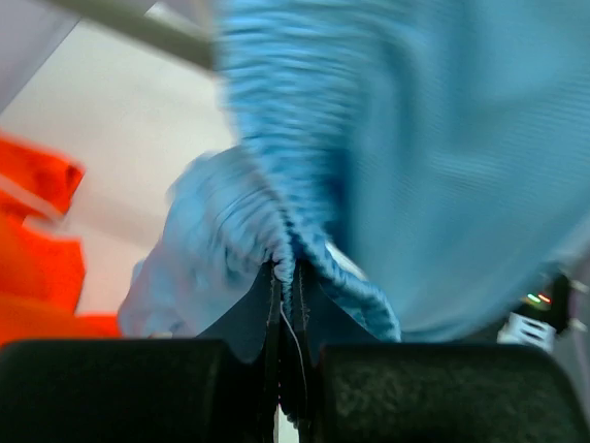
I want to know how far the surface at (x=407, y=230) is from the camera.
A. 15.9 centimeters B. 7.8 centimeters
A
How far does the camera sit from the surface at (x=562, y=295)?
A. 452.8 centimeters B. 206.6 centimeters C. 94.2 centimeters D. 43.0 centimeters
D
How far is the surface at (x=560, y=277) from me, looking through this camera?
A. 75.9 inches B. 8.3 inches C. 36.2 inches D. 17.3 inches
D
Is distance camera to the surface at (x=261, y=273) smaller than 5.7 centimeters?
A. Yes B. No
B
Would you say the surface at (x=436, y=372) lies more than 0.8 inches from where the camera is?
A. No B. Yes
B
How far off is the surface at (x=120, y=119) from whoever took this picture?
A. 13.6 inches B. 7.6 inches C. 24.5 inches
C
